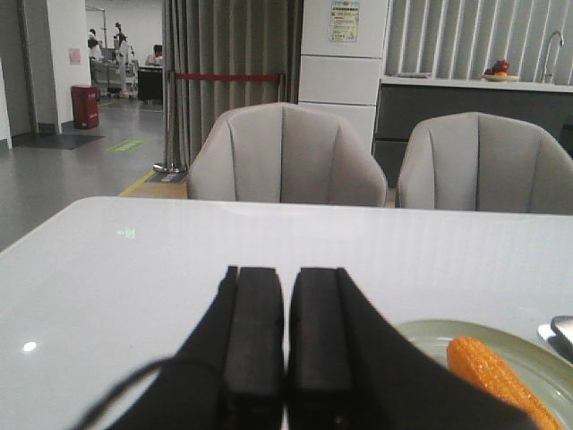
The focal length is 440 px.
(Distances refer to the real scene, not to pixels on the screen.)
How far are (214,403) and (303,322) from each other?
0.097 ft

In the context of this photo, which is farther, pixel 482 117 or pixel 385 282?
pixel 482 117

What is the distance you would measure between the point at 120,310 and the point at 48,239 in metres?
0.246

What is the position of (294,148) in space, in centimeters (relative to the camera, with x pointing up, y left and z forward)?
(12.4, -1.8, 116.5)

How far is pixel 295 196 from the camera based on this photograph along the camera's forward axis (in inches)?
45.96

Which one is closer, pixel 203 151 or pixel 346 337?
pixel 346 337

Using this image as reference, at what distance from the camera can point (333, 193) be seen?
113.4 centimetres

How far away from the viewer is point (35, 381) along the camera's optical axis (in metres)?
0.386

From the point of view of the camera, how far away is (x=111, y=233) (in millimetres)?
705

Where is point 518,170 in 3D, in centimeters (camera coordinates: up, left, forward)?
(6.4, -60.6, 115.7)

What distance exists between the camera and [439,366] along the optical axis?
7.3cm

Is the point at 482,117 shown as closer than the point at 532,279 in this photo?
No

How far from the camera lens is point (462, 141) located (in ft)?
3.890

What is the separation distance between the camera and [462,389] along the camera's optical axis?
6.7 centimetres

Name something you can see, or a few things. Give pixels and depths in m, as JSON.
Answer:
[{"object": "corn", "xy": [496, 375], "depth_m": 0.351}, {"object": "plate", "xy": [447, 330], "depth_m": 0.449}]

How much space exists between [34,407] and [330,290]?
0.365 metres

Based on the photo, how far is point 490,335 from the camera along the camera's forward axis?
0.439 m

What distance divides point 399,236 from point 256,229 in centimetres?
24.5
